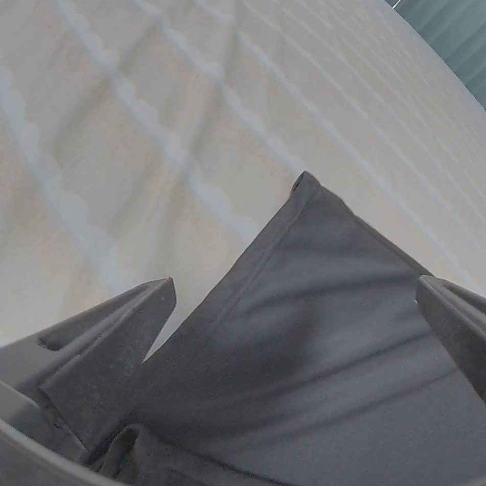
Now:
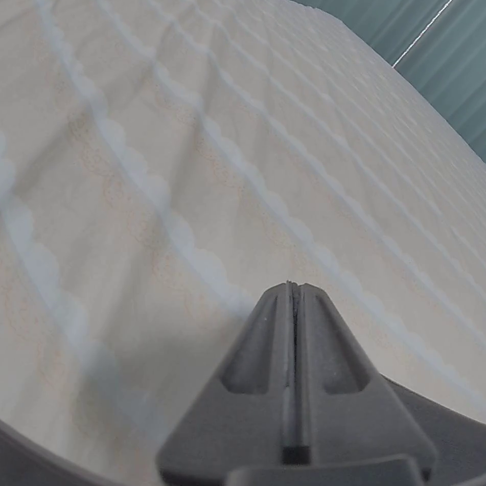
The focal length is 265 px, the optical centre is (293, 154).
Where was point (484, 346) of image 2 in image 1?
[461, 227]
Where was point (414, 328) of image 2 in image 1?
[399, 191]
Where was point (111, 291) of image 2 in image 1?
[193, 127]
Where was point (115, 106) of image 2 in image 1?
[175, 22]
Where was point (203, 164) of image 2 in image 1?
[242, 61]
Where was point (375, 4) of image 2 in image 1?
out of view
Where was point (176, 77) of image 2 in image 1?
[212, 5]
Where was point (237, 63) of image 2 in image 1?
out of view
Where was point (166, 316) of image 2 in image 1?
[229, 144]
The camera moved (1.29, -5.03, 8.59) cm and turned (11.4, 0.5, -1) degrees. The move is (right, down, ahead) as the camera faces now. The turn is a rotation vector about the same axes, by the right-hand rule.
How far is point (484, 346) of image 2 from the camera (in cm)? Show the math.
Match in image 1: (461, 227)
Lens distortion: too large to triangulate
Estimated depth ≈ 22.7 cm
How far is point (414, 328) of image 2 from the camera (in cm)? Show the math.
Match in image 1: (399, 191)
Lens distortion: too large to triangulate
Estimated depth ≈ 19.6 cm
